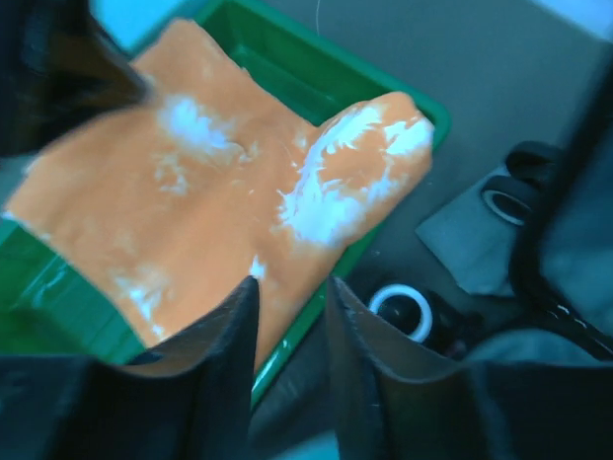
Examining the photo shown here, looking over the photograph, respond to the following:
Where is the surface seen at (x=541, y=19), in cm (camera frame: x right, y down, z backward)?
(25.2, -22.6, -41.3)

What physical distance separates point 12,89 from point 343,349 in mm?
139

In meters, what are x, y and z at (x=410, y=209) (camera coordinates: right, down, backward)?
(0.096, -0.019, -0.359)

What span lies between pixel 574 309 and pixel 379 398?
25.9 cm

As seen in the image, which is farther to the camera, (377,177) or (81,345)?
(81,345)

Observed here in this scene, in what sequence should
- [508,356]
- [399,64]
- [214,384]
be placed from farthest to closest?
1. [399,64]
2. [508,356]
3. [214,384]

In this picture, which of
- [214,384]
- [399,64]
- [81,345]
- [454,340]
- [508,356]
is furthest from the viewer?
[399,64]

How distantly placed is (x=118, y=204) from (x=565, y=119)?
0.418m

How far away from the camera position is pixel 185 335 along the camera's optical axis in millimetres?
89

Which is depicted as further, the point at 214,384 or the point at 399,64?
the point at 399,64

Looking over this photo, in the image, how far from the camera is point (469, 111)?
15.18 inches

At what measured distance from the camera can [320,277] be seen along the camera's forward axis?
26.4 centimetres

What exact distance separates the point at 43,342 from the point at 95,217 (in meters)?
0.138

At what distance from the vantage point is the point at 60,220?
0.289m

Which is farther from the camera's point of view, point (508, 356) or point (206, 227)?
point (206, 227)

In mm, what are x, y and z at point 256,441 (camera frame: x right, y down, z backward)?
(-41, 172, -311)

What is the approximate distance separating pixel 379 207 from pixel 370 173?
0.023 m

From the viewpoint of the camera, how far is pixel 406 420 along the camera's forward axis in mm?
49

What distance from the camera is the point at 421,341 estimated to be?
0.914 ft

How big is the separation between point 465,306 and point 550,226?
0.442 feet

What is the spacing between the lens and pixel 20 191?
27.9cm

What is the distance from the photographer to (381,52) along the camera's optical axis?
414 mm

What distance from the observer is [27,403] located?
0.031m
